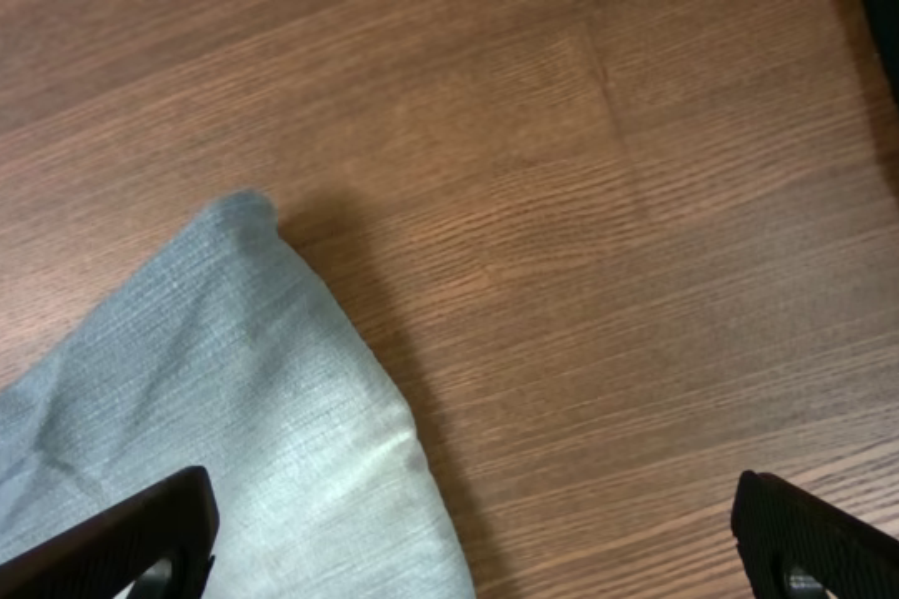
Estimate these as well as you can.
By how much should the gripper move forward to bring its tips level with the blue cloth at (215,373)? 9.6 centimeters
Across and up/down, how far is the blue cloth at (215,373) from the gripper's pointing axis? 10.0 centimeters left, 3.7 centimeters down
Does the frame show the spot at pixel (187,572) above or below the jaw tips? below
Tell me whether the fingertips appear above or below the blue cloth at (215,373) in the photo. below
